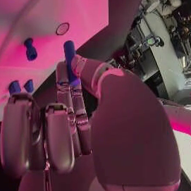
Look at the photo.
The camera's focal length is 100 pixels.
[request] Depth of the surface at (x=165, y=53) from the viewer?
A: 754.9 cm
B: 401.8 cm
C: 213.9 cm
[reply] C
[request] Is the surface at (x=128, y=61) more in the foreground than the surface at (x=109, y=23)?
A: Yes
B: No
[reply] B
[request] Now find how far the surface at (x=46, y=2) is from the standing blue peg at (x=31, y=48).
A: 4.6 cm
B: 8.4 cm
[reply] A
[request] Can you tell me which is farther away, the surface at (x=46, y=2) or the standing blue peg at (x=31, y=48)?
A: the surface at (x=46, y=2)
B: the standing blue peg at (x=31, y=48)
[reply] B
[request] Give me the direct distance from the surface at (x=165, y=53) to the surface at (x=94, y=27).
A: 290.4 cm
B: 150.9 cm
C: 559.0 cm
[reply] A
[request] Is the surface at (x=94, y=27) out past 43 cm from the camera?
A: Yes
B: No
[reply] B
